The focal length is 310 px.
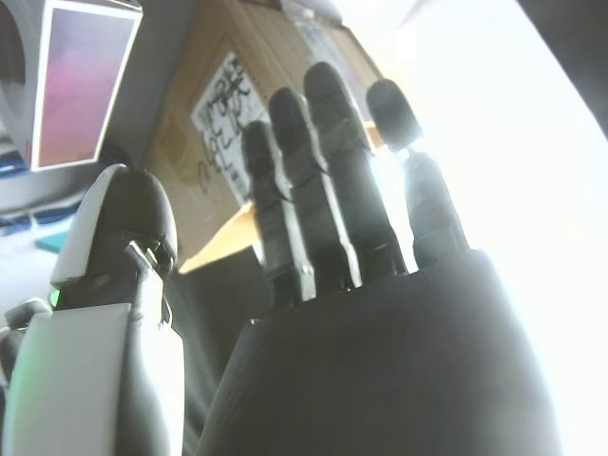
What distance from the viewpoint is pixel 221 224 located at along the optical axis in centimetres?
33.2
